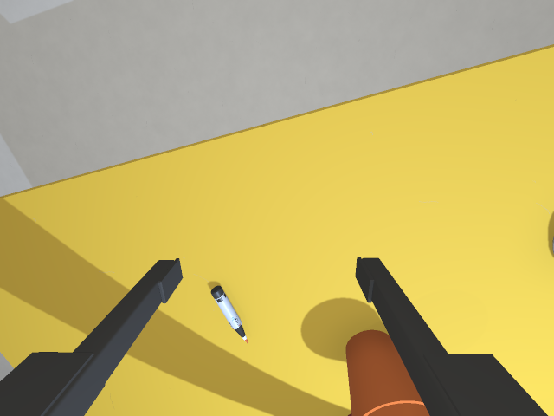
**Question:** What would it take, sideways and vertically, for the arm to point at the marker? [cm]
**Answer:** Left by 5.3 centimeters; down by 13.0 centimeters.

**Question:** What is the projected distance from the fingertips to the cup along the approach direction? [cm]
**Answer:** 5.5 centimeters.

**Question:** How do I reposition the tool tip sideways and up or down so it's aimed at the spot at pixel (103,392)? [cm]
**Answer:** Left by 25.2 centimeters; down by 29.5 centimeters.

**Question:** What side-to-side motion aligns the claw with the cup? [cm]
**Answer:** Right by 10.4 centimeters.

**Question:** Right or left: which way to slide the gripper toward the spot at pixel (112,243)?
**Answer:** Left.

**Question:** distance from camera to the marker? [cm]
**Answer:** 27.4 centimeters.

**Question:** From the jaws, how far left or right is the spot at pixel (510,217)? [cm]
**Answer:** Right by 23.7 centimeters.

